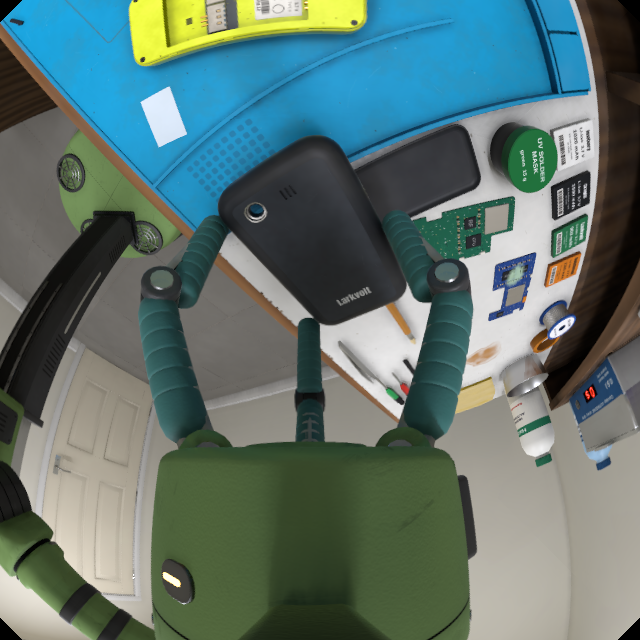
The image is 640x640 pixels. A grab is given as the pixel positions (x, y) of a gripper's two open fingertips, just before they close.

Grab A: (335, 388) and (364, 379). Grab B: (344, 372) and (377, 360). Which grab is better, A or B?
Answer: B

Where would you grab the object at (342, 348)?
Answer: [[349, 370], [372, 362]]

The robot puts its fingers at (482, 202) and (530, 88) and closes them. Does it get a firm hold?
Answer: Yes

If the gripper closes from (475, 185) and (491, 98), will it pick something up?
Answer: No

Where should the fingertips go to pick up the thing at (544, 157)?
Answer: [[500, 192], [534, 110]]

